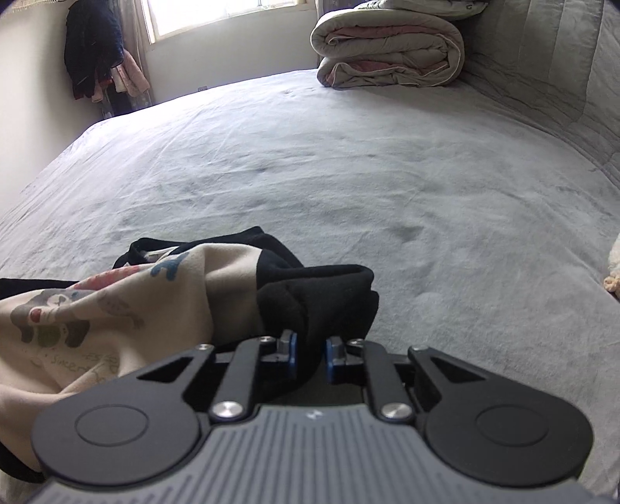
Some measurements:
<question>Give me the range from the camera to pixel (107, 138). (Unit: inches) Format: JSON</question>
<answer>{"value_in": 36.6}</answer>
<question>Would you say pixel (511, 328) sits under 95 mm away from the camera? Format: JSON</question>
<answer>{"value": false}</answer>
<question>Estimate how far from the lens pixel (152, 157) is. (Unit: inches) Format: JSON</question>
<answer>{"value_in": 23.0}</answer>
